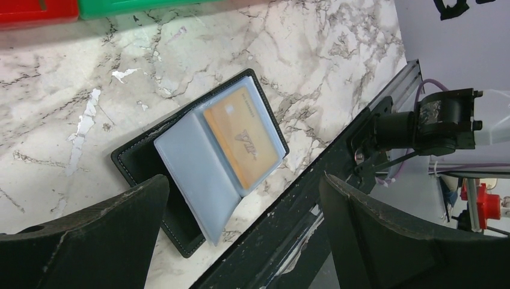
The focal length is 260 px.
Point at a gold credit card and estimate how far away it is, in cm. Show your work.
Pixel: (233, 117)
Endpoints: (223, 98), (263, 174)
Size in pixels = √((263 - 223)² + (174 - 98)²) = 86 px
Physical size ≈ 8.5 cm
Distance from the camera = focal length × physical size / size in pixels = 260 × 8.5 / 86 = 25.7 cm
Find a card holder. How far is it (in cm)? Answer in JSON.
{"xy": [137, 159], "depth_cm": 18.7}
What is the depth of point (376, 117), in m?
0.453
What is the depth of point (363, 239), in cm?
9.2
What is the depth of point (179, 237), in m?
0.209
